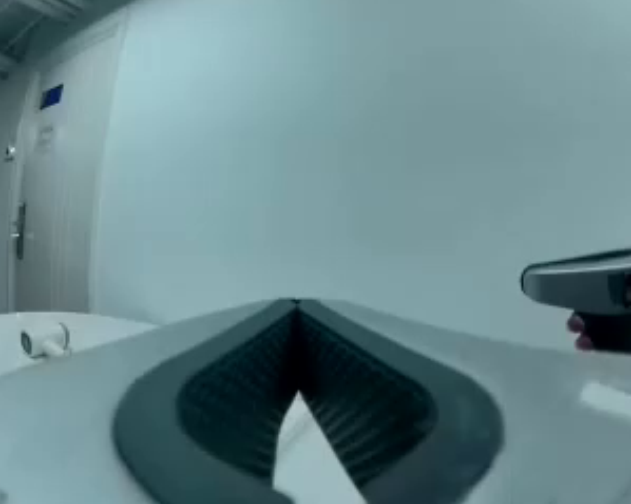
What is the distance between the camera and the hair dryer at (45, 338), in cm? roughly 66.7cm
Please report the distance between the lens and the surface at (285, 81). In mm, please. roughly 807mm
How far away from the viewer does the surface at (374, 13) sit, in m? roughly 0.696m
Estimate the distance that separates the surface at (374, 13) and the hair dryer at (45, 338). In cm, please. roughly 120.9cm
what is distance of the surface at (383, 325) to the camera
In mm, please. roughly 100mm
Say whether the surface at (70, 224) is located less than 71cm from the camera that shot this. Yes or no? no
